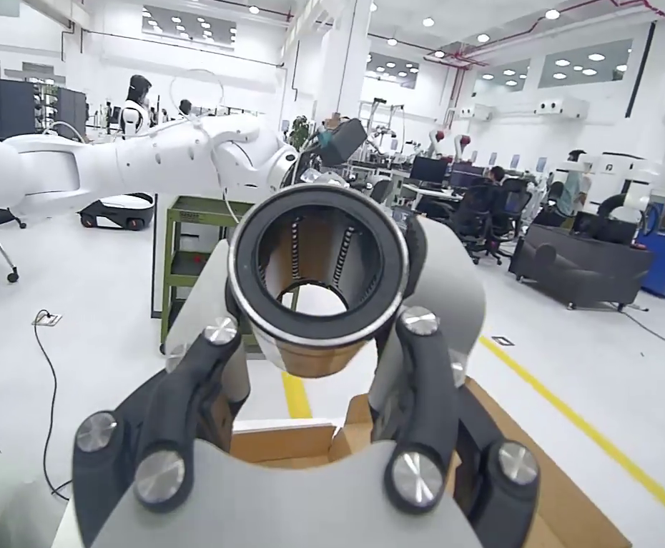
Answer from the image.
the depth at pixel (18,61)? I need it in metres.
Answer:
~4.97 m
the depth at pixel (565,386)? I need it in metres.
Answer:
~2.05 m
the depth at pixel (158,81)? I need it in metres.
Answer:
~5.54 m
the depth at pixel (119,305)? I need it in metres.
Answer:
~1.97 m
